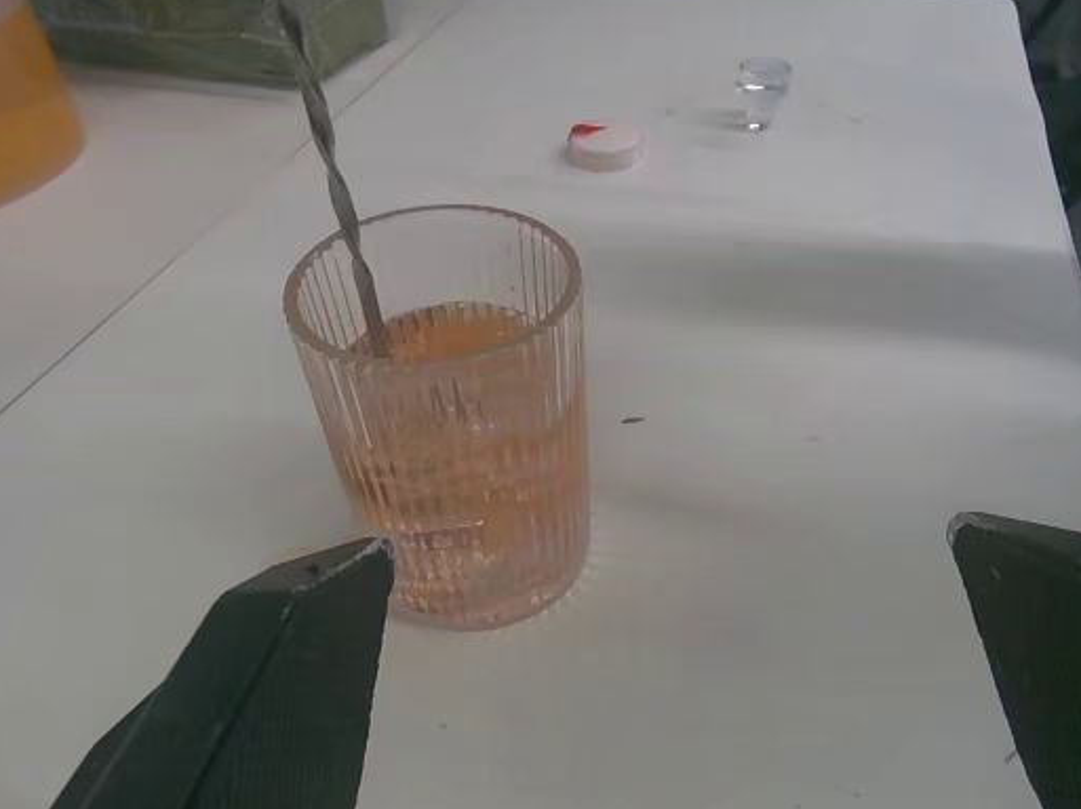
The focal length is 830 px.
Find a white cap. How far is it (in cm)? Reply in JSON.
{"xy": [601, 146], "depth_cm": 41.7}
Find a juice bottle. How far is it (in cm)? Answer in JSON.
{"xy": [1, 125], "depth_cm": 38.5}
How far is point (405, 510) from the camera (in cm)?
19.9
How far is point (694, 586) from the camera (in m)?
0.243
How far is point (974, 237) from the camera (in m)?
0.374
